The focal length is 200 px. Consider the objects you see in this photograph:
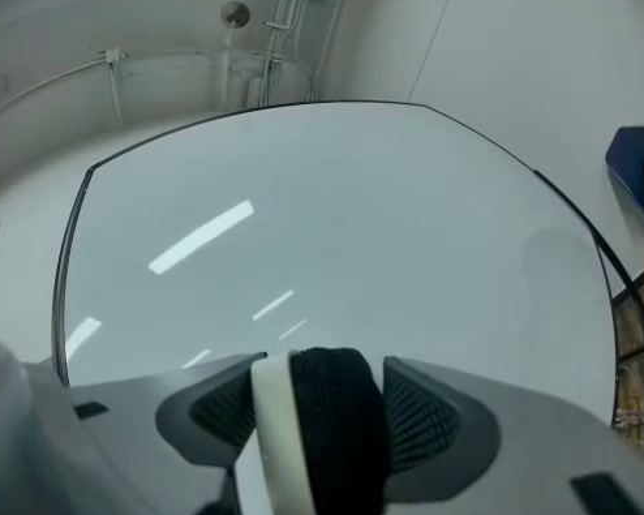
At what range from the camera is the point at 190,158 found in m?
0.243

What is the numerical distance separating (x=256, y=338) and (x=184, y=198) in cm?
17.8

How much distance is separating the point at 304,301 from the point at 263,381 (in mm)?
62

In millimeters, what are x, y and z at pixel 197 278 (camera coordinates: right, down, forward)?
(-98, 16, 139)

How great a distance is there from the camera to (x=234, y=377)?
0.076 metres

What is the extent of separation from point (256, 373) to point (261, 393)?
0.40 inches

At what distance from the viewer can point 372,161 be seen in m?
0.277

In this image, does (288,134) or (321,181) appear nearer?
(321,181)

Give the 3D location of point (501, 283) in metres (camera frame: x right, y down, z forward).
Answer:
(0.192, 0.028, 0.167)

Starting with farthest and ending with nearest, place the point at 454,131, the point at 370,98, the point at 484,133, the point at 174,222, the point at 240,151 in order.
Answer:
the point at 370,98 → the point at 484,133 → the point at 454,131 → the point at 240,151 → the point at 174,222

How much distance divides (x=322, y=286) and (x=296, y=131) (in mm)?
307

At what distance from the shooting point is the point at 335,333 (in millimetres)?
127

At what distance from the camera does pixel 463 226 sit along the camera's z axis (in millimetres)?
212

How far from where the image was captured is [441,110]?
1121 mm

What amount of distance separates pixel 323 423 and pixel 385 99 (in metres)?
2.022

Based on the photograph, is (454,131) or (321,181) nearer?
(321,181)

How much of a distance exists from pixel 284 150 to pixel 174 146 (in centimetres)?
20.2

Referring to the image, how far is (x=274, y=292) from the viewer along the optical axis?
0.140 metres

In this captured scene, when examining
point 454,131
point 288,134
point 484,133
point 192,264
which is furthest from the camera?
point 484,133

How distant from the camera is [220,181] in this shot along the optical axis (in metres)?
0.212

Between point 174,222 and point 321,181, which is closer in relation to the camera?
point 174,222

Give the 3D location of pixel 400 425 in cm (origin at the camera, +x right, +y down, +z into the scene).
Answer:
(3.8, 8.1, 7.3)

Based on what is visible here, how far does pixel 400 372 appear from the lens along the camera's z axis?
82mm
